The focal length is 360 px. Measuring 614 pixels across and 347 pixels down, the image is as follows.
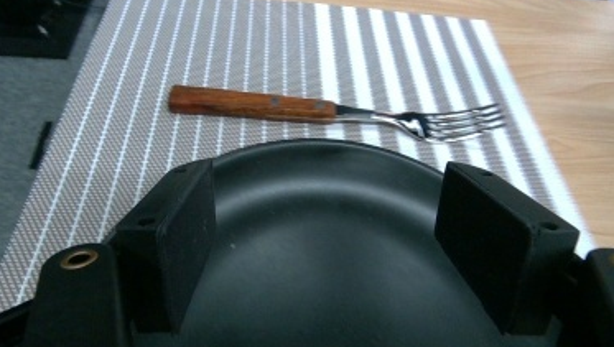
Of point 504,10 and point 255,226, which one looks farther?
point 504,10

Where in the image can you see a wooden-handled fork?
(333,112)

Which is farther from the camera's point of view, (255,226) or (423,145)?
(423,145)

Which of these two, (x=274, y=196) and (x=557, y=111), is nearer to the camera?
(x=274, y=196)

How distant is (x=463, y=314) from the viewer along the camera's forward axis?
16.4 cm

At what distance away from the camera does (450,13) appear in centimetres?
31.3

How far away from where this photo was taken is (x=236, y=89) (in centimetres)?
22.8

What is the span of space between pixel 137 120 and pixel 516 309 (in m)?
0.201

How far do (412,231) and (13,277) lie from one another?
0.600ft

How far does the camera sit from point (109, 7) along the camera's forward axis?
25.3cm

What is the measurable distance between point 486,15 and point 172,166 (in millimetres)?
299

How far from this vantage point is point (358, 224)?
177 mm

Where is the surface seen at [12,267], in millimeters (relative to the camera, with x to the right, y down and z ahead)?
(-131, 42, 153)

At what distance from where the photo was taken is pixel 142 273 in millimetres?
68

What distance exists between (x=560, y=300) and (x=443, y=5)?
30.9 centimetres

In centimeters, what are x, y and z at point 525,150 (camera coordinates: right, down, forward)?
(14.3, -1.5, 23.8)

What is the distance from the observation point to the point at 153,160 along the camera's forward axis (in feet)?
0.630

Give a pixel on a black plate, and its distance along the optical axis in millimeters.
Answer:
(325, 298), 159 millimeters

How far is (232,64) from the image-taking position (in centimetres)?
23.9

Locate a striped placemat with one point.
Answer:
[275,45]
